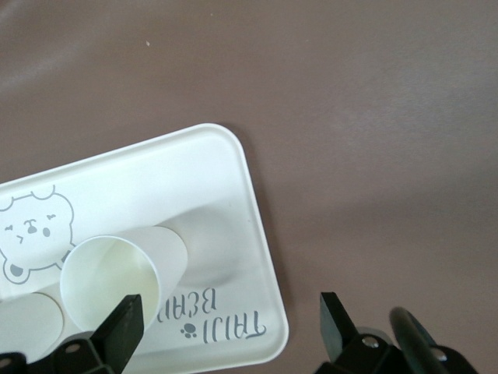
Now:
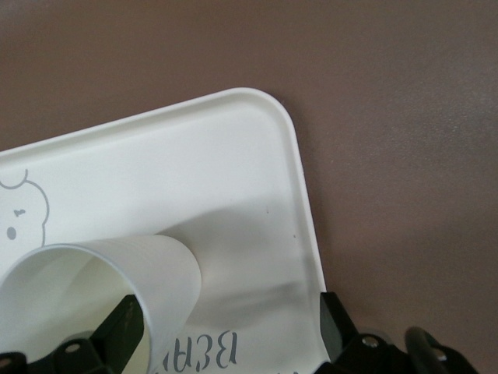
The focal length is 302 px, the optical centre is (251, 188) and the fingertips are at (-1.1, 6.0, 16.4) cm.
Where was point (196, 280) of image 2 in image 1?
[183, 255]
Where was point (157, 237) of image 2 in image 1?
[155, 227]
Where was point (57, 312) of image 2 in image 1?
[94, 280]
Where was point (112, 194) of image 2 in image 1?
[118, 200]
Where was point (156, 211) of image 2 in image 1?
[152, 210]
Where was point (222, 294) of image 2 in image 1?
[203, 263]
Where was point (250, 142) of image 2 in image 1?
[215, 159]
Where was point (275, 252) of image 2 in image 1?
[237, 232]
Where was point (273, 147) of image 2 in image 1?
[230, 162]
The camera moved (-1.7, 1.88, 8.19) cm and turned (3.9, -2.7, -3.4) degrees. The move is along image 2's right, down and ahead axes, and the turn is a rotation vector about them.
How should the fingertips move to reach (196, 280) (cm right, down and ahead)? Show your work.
Match in image 1: (183, 255)
Lens distortion: small
Corrected for the turn = (183, 255) rotated by (-3.9, 2.7, 3.4) degrees = (192, 272)
Disparity in y = 272 − 280 = -8 px, too small to triangulate
Depth ≈ 17.6 cm
Right of the camera = (x − centre x) × depth / focal length = (196 − 251) × 17.6 / 302 = -3.2 cm
Down from the camera = (y − centre y) × depth / focal length = (280 − 188) × 17.6 / 302 = 5.4 cm
Offset = (right, down, depth) − fingertips = (-3.2, 5.4, 17.6) − (-1.1, 6.0, 16.4) = (-2.1, -0.6, 1.2) cm
Would closing now pinch that exact spot? maybe
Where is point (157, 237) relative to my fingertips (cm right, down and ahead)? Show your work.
Match in image 1: (155, 227)
Lens distortion: small
Corrected for the turn = (155, 227) rotated by (-3.9, 2.7, 3.4) degrees = (167, 242)
Disparity in x = 167 − 157 = 10 px
Pixels from centre = 167 − 251 = -84 px
Depth = (focal length × move right − pixels from centre × move ahead) / disparity = (302 × (-1.7) − (-84) × 8.19) / 10 = (-513.4 − (-687.96)) / 10 = 174.56 / 10 = 17.5 cm
Right of the camera = (x − centre x) × depth / focal length = (157 − 251) × 17.5 / 302 = -5.4 cm
Down from the camera = (y − centre y) × depth / focal length = (237 − 188) × 17.5 / 302 = 2.8 cm
Offset = (right, down, depth) − fingertips = (-5.4, 2.8, 17.5) − (-1.1, 6.0, 16.4) = (-4.3, -3.2, 1.1) cm
Would closing now pinch that exact spot? no
